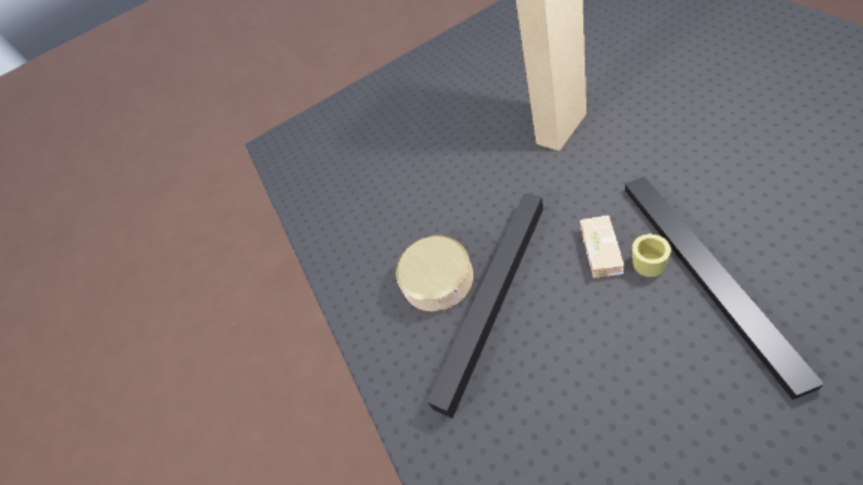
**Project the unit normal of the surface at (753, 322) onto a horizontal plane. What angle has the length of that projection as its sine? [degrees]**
0°

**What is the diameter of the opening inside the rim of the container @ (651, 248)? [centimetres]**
3 cm

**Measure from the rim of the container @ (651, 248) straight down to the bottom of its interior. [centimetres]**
3 cm

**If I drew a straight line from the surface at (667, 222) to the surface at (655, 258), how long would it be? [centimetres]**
4 cm

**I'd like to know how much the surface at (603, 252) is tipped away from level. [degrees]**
0°

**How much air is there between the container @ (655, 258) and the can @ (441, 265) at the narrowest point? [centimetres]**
17 cm

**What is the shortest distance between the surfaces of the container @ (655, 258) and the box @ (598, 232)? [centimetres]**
1 cm

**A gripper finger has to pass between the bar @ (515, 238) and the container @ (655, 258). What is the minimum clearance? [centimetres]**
11 cm

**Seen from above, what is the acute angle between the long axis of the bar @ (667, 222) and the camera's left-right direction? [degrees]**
73°

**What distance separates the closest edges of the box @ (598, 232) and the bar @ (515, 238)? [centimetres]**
5 cm

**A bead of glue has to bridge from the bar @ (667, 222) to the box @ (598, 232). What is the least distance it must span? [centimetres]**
4 cm

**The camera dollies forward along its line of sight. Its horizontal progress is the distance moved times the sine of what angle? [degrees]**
38°

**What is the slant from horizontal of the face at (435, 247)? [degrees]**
0°

